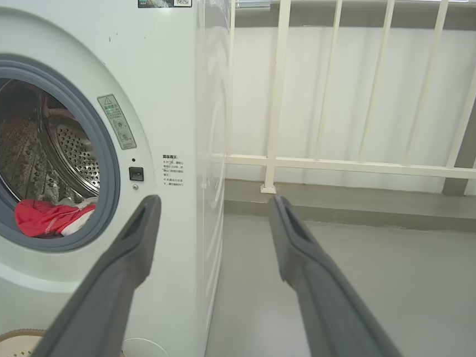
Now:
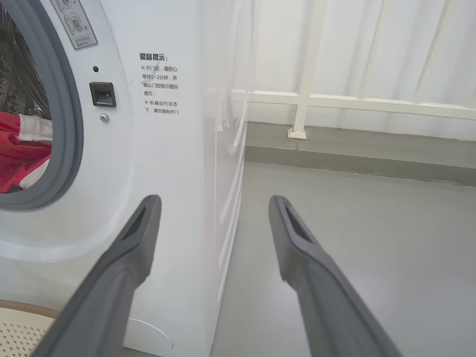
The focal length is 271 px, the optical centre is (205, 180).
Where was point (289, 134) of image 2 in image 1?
[262, 189]
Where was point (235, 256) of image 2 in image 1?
[219, 295]
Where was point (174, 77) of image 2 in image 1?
[181, 167]
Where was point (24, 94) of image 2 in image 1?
[45, 161]
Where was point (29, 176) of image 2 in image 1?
[70, 226]
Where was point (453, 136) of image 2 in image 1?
[397, 188]
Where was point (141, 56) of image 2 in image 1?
[163, 156]
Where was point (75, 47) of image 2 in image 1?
[122, 148]
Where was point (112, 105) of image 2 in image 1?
[141, 180]
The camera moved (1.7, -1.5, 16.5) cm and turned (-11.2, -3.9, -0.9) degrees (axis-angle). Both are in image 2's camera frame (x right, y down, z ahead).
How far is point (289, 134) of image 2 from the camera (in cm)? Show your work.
Same point in image 1: (262, 189)
Lens distortion: small
Corrected for the turn = (262, 189) rotated by (11.2, 3.9, 0.9) degrees = (283, 136)
Disparity in x = 283 - 289 = -6 px, too small to triangulate
Depth ~ 115.9 cm
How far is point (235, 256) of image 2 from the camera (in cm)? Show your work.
Same point in image 1: (219, 295)
Lens distortion: small
Corrected for the turn = (219, 295) rotated by (11.2, 3.9, 0.9) degrees = (235, 237)
Disparity in y = 237 - 256 = -19 px
Pixels from centre = 237 - 180 = 57 px
Depth = (focal length * move down - pixels from centre * move ahead) / disparity = (271 * (-1.5) - 57 * 16.5) / (-19) = (-406.5 - 940.5) / (-19) = -1347 / (-19) = 70.9 cm
